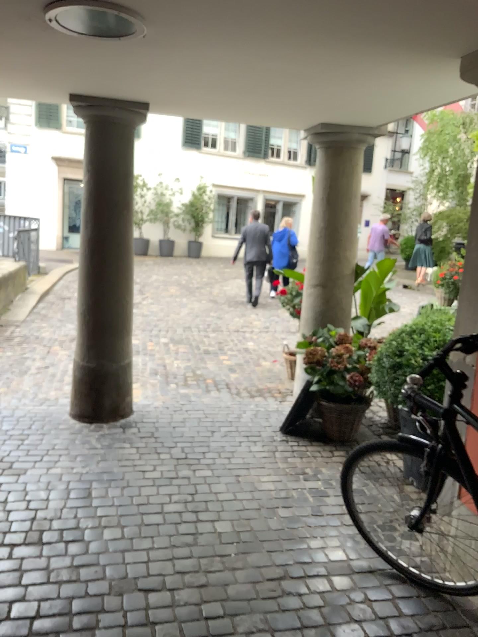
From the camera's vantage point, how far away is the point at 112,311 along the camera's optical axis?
12.2 feet

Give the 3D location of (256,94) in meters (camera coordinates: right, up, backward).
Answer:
(0.11, 1.24, -3.05)

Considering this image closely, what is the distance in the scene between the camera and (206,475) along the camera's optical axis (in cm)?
302

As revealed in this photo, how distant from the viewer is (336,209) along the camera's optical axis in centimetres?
391

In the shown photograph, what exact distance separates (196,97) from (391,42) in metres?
1.50

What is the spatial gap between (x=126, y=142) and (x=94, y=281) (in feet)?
3.19

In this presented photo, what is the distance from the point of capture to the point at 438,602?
2109mm

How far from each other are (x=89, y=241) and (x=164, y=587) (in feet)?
7.59

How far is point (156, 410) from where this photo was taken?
13.3 ft

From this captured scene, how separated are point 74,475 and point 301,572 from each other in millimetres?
1364

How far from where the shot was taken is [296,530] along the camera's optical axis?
2.54m

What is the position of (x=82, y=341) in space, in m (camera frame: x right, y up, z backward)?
(-1.09, -0.21, -3.73)

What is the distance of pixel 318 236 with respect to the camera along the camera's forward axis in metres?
3.98

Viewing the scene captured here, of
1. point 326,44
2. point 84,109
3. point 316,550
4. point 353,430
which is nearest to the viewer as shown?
point 326,44

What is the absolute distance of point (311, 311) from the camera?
4062 mm

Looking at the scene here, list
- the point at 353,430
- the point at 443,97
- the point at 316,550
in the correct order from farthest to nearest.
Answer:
the point at 353,430 > the point at 443,97 > the point at 316,550

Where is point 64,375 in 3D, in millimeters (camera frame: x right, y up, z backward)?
(-1518, -563, -4656)

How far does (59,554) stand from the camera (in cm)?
222

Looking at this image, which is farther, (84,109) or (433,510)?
(84,109)

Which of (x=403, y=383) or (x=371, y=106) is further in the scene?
(x=371, y=106)

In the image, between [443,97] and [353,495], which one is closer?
[443,97]

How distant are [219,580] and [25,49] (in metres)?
2.51

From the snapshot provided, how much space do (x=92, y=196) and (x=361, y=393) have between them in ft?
7.36
